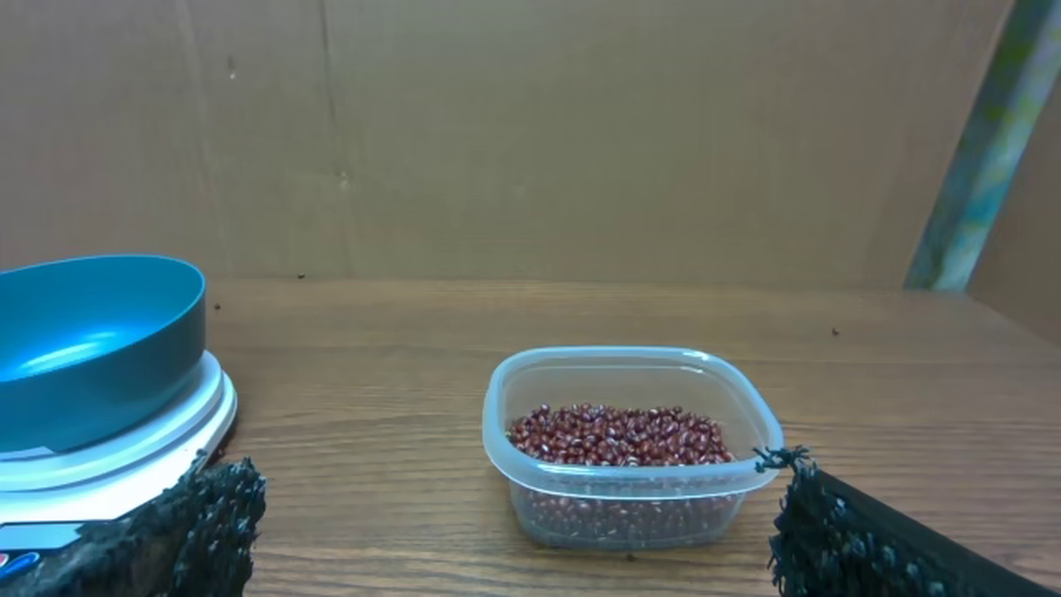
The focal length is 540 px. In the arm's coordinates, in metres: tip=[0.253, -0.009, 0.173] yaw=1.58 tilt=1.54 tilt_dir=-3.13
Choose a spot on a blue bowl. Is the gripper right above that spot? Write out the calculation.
Blue bowl: at (101, 314)
Where the gripper would land: below the picture
Offset right in the picture ≈ -0.312 m
Offset up in the picture ≈ 0.278 m
Picture right, in the arm's axes = (cos(yaw), sin(yaw)) = (cos(1.58), sin(1.58)) = (-0.009, 1.000)
Picture up, in the arm's axes = (-sin(yaw), cos(yaw)) = (-1.000, -0.009)
Move = offset right · picture right + offset up · picture up = -0.312 · (-0.009, 1.000) + 0.278 · (-1.000, -0.009) = (-0.275, -0.315) m
Target = tip + move = (0.253, -0.009) + (-0.275, -0.315) = (-0.022, -0.324) m
Distance to move = √((-0.275)² + (-0.315)²) = 0.418 m
Lined up (within 0.02 m)? 0.418 ≥ 0.02, so no
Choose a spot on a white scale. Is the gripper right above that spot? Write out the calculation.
White scale: at (63, 490)
Where the gripper would land: below the picture
Offset right in the picture ≈ -0.253 m
Offset up in the picture ≈ 0.148 m
Picture right, in the arm's axes = (cos(yaw), sin(yaw)) = (cos(1.58), sin(1.58)) = (-0.009, 1.000)
Picture up, in the arm's axes = (-sin(yaw), cos(yaw)) = (-1.000, -0.009)
Move = offset right · picture right + offset up · picture up = -0.253 · (-0.009, 1.000) + 0.148 · (-1.000, -0.009) = (-0.146, -0.254) m
Target = tip + move = (0.253, -0.009) + (-0.146, -0.254) = (0.107, -0.263) m
Distance to move = √((-0.146)² + (-0.254)²) = 0.293 m
Lined up (within 0.02 m)? 0.293 ≥ 0.02, so no
